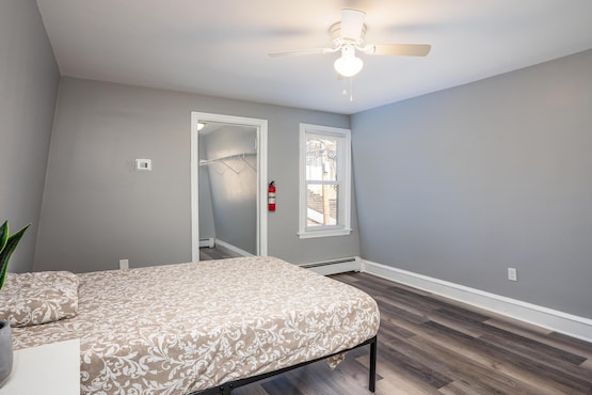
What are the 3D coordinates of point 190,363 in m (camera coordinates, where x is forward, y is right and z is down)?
(1.44, -0.47, 0.75)

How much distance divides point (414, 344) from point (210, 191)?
5280 millimetres

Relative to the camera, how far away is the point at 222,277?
2.46 metres

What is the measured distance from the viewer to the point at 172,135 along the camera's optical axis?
3781 mm

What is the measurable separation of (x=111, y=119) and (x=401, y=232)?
3731mm

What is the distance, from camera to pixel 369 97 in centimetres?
412

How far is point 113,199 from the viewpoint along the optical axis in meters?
3.50

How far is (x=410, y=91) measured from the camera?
3.87 metres

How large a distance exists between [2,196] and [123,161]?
163 cm

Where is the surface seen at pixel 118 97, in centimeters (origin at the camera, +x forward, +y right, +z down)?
(352, -189, -106)

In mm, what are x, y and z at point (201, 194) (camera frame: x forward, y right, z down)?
(6901, -2010, -49)

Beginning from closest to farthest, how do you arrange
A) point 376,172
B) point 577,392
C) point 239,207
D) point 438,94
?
point 577,392, point 438,94, point 376,172, point 239,207

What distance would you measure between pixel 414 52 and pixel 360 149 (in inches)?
110

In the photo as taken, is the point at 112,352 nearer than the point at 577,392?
Yes

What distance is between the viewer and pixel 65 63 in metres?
2.98

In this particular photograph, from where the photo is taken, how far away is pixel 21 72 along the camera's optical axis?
1998 millimetres

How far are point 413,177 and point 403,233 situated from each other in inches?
29.6

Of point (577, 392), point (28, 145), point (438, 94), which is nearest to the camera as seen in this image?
point (577, 392)

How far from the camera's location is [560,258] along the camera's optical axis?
9.52 feet

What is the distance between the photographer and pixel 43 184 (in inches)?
123

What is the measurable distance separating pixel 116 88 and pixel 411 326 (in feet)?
12.7

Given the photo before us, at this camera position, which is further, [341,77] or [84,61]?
[84,61]

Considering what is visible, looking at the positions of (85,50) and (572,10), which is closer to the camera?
(572,10)
